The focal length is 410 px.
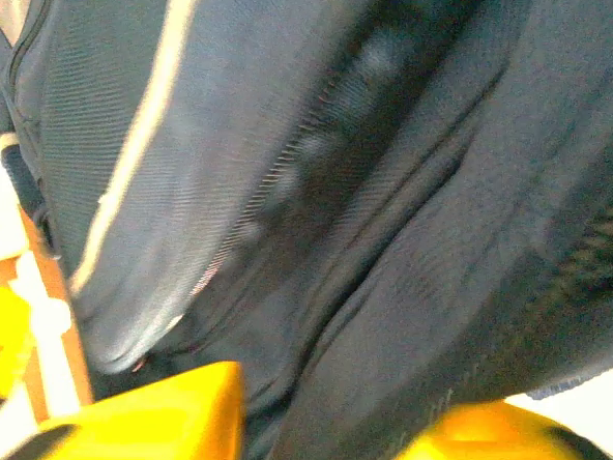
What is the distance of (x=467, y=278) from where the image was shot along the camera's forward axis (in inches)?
2.55

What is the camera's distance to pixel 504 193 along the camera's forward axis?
6.3 cm

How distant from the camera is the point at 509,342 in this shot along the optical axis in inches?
2.47

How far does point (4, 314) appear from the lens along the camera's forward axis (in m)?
0.23

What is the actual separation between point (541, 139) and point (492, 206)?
0.47 inches

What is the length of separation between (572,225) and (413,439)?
4.1cm

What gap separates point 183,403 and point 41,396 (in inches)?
21.45

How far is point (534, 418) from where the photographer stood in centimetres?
6.7

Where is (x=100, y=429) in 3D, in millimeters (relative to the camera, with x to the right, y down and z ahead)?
(-32, 31, 64)

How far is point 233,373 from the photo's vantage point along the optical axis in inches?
3.38

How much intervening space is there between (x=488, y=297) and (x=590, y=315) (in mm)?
19

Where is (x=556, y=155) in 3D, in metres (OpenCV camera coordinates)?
(0.036, -0.011, 0.059)

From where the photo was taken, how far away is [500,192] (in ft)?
0.21

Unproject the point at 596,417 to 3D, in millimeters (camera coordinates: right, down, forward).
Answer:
(95, 61, 131)

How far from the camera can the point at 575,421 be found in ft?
0.45

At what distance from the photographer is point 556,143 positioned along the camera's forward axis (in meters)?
0.06

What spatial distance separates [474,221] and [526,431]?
3.4 centimetres
